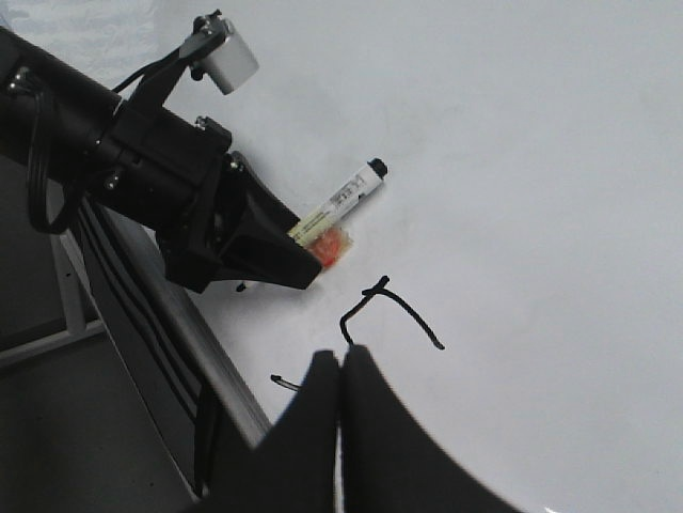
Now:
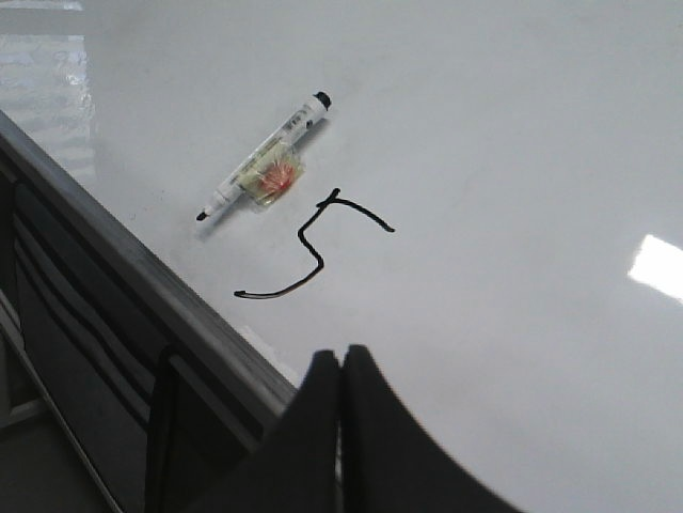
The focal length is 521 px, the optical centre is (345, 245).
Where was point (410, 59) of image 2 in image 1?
[487, 120]
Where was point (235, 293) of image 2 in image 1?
[271, 377]
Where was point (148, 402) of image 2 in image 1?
[195, 405]
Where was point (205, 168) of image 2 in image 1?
hidden
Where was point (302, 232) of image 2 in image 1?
[344, 321]
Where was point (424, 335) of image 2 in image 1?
hidden
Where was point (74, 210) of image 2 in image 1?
[120, 234]
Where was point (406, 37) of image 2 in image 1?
[485, 88]
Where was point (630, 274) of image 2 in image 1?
out of view
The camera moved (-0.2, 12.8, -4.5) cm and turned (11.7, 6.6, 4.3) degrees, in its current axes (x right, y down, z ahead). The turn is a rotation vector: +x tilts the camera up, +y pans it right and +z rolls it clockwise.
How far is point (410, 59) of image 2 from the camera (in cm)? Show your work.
Same point in image 1: (487, 120)
Lens distortion: small
With the camera's turn undone = (487, 120) rotated by (-11.7, -6.6, -4.3) degrees = (416, 223)
Parallax in y = 223 - 59 = 164 px
Pixels from centre = 223 - 245 = -22 px
Depth = (focal length × move down - pixels from centre × move ahead) / parallax = (521 × 12.8 - (-22) × (-4.5)) / 164 = (6668.8 - 99) / 164 = 6569.8 / 164 = 40.1 cm
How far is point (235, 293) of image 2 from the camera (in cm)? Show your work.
Same point in image 1: (271, 377)
Lens distortion: small
With the camera's turn undone = (271, 377) rotated by (-11.7, -6.6, -4.3) degrees = (215, 511)
Parallax in y = 511 - 293 = 218 px
Pixels from centre = 511 - 245 = 266 px
Depth = (focal length × move down - pixels from centre × move ahead) / parallax = (521 × 12.8 - 266 × (-4.5)) / 218 = (6668.8 - (-1197)) / 218 = 7865.8 / 218 = 36.1 cm
